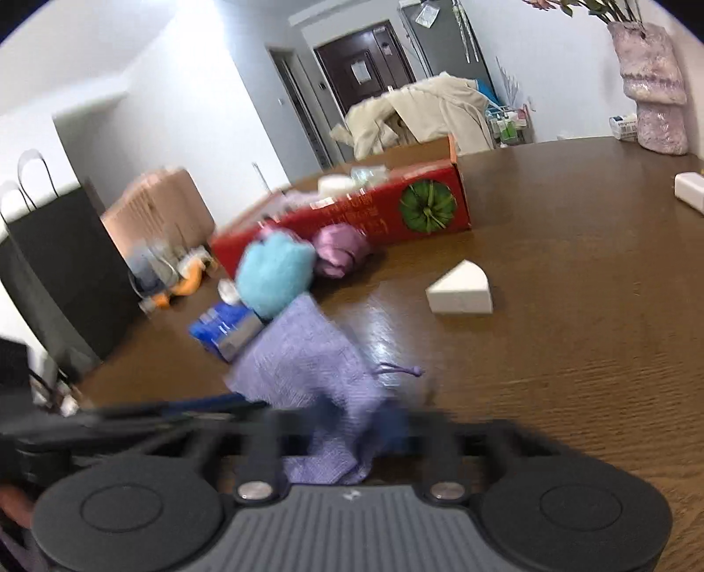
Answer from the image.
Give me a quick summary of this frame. A wrist-camera view over a dark wooden table with a lavender cloth pouch near the gripper, a red cardboard box, a white wedge-shaped block and assorted clutter behind.
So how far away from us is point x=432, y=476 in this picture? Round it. Approx. 6 cm
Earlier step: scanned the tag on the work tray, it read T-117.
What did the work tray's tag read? The tray's tag read T-117.
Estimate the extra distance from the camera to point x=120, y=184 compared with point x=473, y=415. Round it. Approx. 294 cm
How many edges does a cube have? 12 edges
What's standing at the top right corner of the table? It's a pinkish, marbled-looking vase with flower stems in it.
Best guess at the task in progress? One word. Grasping
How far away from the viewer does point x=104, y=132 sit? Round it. Approx. 262 cm
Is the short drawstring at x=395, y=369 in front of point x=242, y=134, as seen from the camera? Yep
